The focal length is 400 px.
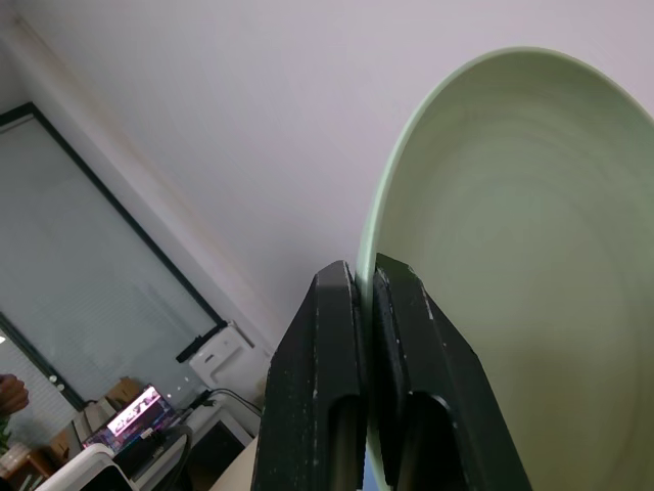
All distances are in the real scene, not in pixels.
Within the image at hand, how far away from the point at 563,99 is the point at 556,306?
0.250ft

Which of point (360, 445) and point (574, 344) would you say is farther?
point (574, 344)

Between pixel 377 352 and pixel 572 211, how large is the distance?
0.417 ft

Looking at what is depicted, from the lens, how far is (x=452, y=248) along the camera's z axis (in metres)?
0.129

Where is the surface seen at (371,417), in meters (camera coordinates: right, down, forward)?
(0.009, 0.032, 0.075)

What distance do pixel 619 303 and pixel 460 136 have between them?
0.326 feet

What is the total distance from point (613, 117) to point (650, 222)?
4.7cm

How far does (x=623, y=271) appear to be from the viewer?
16.2 cm

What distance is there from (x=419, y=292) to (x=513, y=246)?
0.270ft

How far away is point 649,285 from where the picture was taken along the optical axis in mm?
161

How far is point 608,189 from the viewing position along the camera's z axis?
0.537 ft

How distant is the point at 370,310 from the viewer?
0.261 ft

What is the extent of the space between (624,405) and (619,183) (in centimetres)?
8.7

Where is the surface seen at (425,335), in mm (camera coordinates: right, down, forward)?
(17, 15, 67)

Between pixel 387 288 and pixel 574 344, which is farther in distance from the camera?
pixel 574 344

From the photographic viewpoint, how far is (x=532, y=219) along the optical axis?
0.148 m

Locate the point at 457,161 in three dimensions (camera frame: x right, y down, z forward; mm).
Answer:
(44, -27, 130)

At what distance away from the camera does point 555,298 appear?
0.148 meters

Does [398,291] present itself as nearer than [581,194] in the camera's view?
Yes

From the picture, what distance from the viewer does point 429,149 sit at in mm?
120

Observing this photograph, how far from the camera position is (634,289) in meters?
0.161
